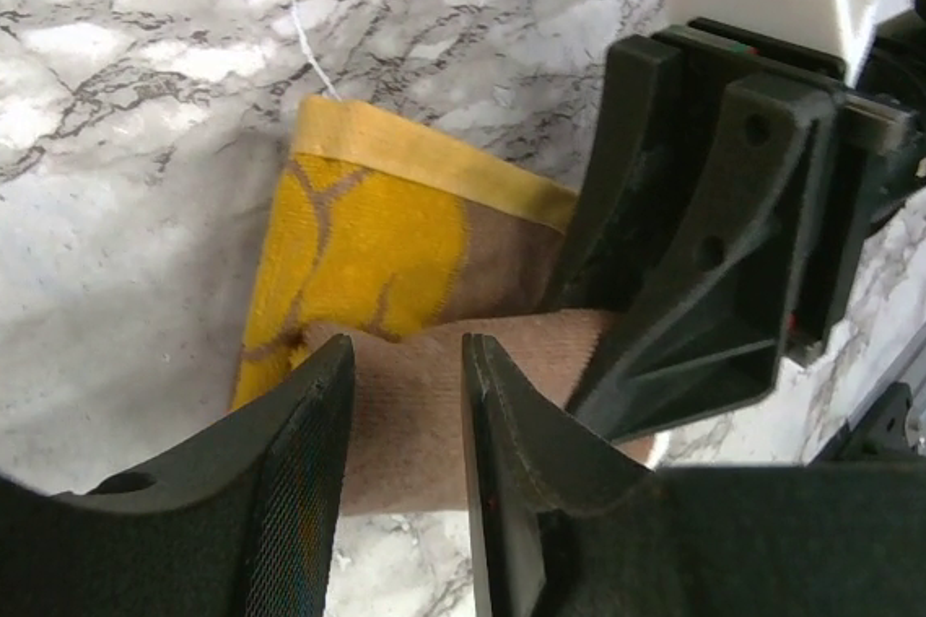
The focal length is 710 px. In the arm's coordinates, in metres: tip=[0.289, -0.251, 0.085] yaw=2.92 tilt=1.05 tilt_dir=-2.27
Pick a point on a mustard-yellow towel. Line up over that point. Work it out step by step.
Mustard-yellow towel: at (417, 227)
Spot straight below the gripper: (290, 330)
Offset right in the picture ~ 0.038 m
Offset up in the picture ~ 0.029 m
Picture right, in the arm's axes = (cos(yaw), sin(yaw)) = (cos(2.92), sin(2.92)) = (-0.976, 0.220)
Picture up, in the arm's axes = (-sin(yaw), cos(yaw)) = (-0.220, -0.976)
Move = offset right * picture right + offset up * picture up = 0.038 * (-0.976, 0.220) + 0.029 * (-0.220, -0.976) = (-0.043, -0.020) m
Target = tip + move = (0.289, -0.251) + (-0.043, -0.020) = (0.246, -0.271) m
Length of the move = sqrt((-0.043)**2 + (-0.020)**2) = 0.047 m
Lined up before moving (within 0.02 m)? 0.047 >= 0.02, so no
